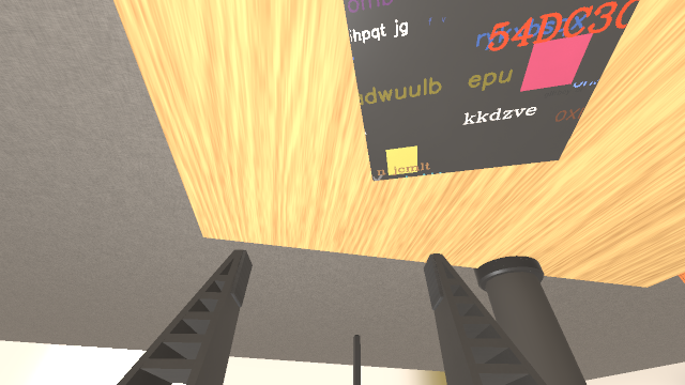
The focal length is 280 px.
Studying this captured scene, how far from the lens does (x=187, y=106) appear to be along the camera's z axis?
231 millimetres

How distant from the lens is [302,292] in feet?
6.758

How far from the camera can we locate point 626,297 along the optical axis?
1954 millimetres

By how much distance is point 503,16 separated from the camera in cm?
14.9

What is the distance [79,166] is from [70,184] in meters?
0.169

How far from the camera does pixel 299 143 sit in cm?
25.7

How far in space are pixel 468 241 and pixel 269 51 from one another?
325mm

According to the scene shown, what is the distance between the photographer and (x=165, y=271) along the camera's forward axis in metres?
1.859

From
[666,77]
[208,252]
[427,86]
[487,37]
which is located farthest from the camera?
[208,252]

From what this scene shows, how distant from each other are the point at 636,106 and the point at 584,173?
7.4cm

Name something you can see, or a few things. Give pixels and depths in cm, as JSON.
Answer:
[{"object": "book", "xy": [476, 78], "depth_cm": 17.4}]

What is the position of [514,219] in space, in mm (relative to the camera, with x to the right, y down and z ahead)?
(206, 33, 332)

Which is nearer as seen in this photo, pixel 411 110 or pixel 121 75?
pixel 411 110

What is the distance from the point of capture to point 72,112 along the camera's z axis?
0.952m

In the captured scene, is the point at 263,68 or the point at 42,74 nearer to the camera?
the point at 263,68

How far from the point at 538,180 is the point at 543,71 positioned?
0.150m

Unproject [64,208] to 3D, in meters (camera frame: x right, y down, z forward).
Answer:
(-1.368, 0.076, 1.363)

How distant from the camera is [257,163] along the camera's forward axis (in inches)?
10.88
